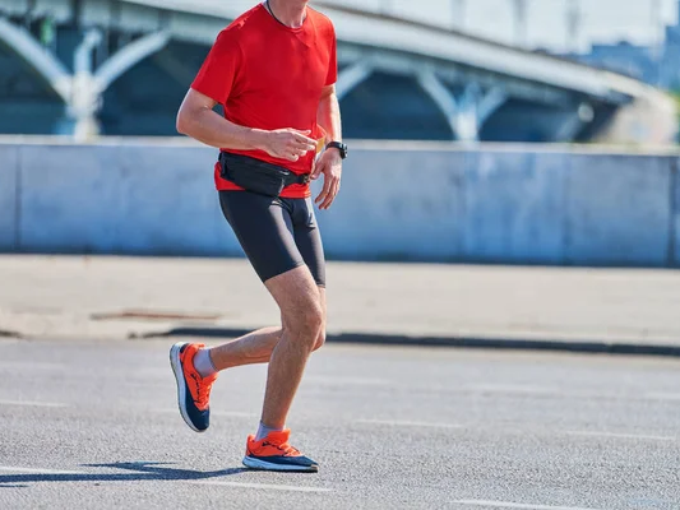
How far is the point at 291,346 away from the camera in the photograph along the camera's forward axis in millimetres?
5467

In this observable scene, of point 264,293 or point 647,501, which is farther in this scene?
point 264,293

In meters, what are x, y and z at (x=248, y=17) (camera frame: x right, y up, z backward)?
(-0.31, 0.81, -5.31)

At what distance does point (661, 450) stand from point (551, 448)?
1.48 feet

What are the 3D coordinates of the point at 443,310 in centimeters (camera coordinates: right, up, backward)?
(84, -45, -1263)

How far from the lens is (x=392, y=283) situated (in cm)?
1502

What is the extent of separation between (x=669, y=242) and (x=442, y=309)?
5593mm

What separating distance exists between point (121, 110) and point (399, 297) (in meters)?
55.2

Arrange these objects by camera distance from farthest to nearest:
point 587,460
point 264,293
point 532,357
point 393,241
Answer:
point 393,241 → point 264,293 → point 532,357 → point 587,460

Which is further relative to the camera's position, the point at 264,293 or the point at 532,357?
the point at 264,293

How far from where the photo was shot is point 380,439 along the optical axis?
6.63 metres

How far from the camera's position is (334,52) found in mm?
5625

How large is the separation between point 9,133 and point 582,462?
52.0 m

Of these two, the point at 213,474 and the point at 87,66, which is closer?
the point at 213,474

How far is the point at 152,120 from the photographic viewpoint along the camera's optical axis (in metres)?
67.2

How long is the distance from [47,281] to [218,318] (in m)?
3.38

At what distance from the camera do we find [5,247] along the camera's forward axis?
58.5 feet

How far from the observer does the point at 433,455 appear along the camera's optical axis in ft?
20.3

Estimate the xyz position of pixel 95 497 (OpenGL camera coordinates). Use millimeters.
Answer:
(-800, -794, -5083)

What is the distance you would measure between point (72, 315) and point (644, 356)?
4310 mm

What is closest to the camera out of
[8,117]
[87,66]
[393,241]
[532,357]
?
[532,357]

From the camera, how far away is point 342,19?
2307 inches

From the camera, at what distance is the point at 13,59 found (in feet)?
181
